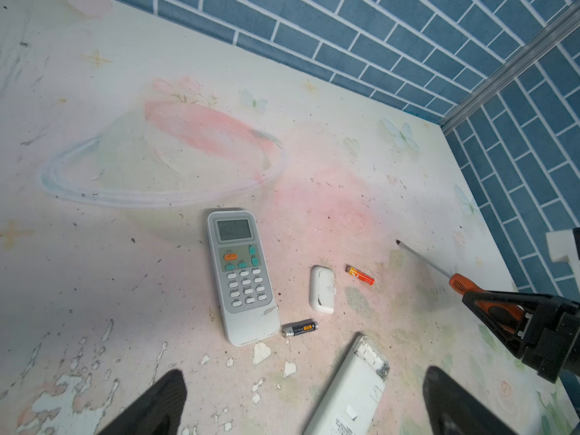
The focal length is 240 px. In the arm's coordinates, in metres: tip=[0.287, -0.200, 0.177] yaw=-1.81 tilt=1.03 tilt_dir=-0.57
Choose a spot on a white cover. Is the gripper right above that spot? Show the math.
White cover: pixel (322, 289)
Spot straight below the gripper: (212, 377)
Gap right in the picture ≈ 0.116 m
Gap up in the picture ≈ 0.088 m
Picture right, in the arm's axes = (cos(yaw), sin(yaw)) = (cos(-1.81), sin(-1.81)) = (-0.237, -0.972)
Picture up, in the arm's axes = (-sin(yaw), cos(yaw)) = (0.972, -0.237)
Move = gap right × picture right + gap up × picture up = 0.116 × (-0.237, -0.972) + 0.088 × (0.972, -0.237) = (0.058, -0.134) m
Target = tip + move = (0.287, -0.200) + (0.058, -0.134) = (0.345, -0.334) m
Distance to move = √(0.058² + (-0.134)²) = 0.146 m
Lined up (within 0.02 m)? 0.146 ≥ 0.02, so no
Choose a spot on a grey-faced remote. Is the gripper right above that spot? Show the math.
Grey-faced remote: pixel (243, 278)
Spot straight below the gripper: (212, 377)
Gap right in the picture ≈ 0.015 m
Gap up in the picture ≈ 0.086 m
Picture right, in the arm's axes = (cos(yaw), sin(yaw)) = (cos(-1.81), sin(-1.81)) = (-0.237, -0.972)
Picture up, in the arm's axes = (-sin(yaw), cos(yaw)) = (0.972, -0.237)
Move = gap right × picture right + gap up × picture up = 0.015 × (-0.237, -0.972) + 0.086 × (0.972, -0.237) = (0.080, -0.035) m
Target = tip + move = (0.287, -0.200) + (0.080, -0.035) = (0.367, -0.235) m
Distance to move = √(0.080² + (-0.035)²) = 0.087 m
Lined up (within 0.02 m)? 0.087 ≥ 0.02, so no
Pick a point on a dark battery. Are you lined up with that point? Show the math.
Dark battery: pixel (300, 328)
Spot straight below the gripper: (212, 377)
Gap right in the picture ≈ 0.087 m
Gap up in the picture ≈ 0.044 m
Picture right, in the arm's axes = (cos(yaw), sin(yaw)) = (cos(-1.81), sin(-1.81)) = (-0.237, -0.972)
Picture up, in the arm's axes = (-sin(yaw), cos(yaw)) = (0.972, -0.237)
Move = gap right × picture right + gap up × picture up = 0.087 × (-0.237, -0.972) + 0.044 × (0.972, -0.237) = (0.022, -0.095) m
Target = tip + move = (0.287, -0.200) + (0.022, -0.095) = (0.309, -0.295) m
Distance to move = √(0.022² + (-0.095)²) = 0.098 m
Lined up (within 0.02 m)? 0.098 ≥ 0.02, so no
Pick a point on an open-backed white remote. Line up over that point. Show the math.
Open-backed white remote: pixel (351, 392)
Spot straight below the gripper: (212, 377)
Gap right in the picture ≈ 0.146 m
Gap up in the picture ≈ -0.016 m
Picture right, in the arm's axes = (cos(yaw), sin(yaw)) = (cos(-1.81), sin(-1.81)) = (-0.237, -0.972)
Picture up, in the arm's axes = (-sin(yaw), cos(yaw)) = (0.972, -0.237)
Move = gap right × picture right + gap up × picture up = 0.146 × (-0.237, -0.972) + (-0.016) × (0.972, -0.237) = (-0.050, -0.138) m
Target = tip + move = (0.287, -0.200) + (-0.050, -0.138) = (0.237, -0.338) m
Distance to move = √((-0.050)² + (-0.138)²) = 0.147 m
Lined up already (within 0.02 m)? 0.147 ≥ 0.02, so no
